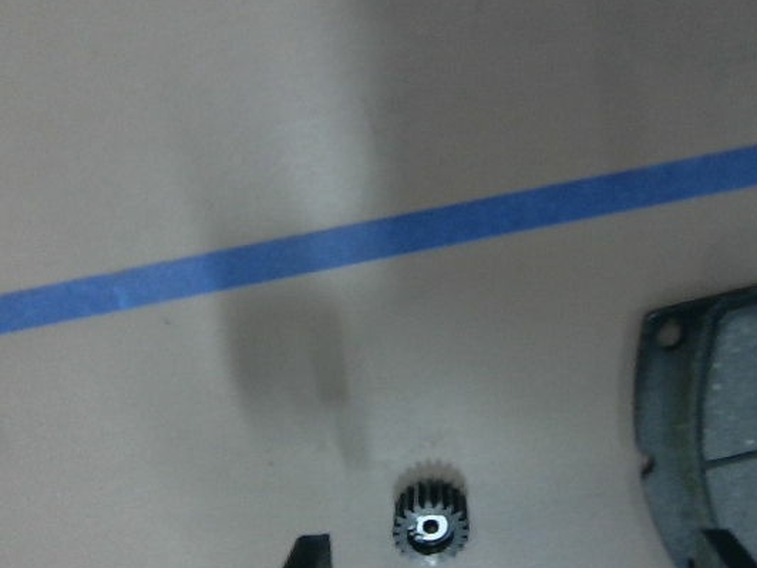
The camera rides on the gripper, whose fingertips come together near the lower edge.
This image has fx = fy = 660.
You point straight at the gear after moving 0.8 inches to the left and 0.0 inches up.
The forward offset of the gear from the gripper's fingertips along the gripper's axis is 1.0 inches.
